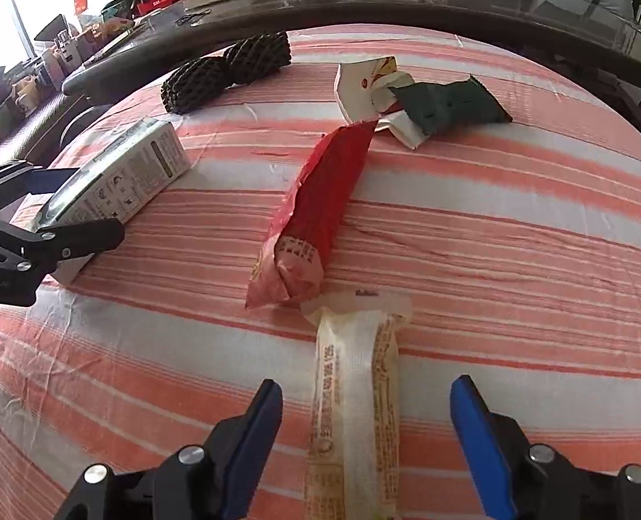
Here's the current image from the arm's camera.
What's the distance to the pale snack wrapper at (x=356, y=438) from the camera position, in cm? Along the camera's viewing axis, the pale snack wrapper at (x=356, y=438) is 10.3 centimeters out.
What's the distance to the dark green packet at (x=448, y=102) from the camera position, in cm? Along the camera's viewing axis, the dark green packet at (x=448, y=102) is 20.7 centimeters out.
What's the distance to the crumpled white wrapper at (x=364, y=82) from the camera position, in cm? Along the camera's viewing axis, the crumpled white wrapper at (x=364, y=82) is 22.0 centimeters out.
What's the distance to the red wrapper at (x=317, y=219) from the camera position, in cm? Along the camera's viewing axis, the red wrapper at (x=317, y=219) is 14.7 centimeters out.
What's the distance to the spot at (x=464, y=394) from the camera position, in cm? Along the camera's viewing axis, the spot at (x=464, y=394) is 9.7 centimeters out.
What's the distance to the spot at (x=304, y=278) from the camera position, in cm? Along the camera's viewing axis, the spot at (x=304, y=278) is 13.4 centimeters out.
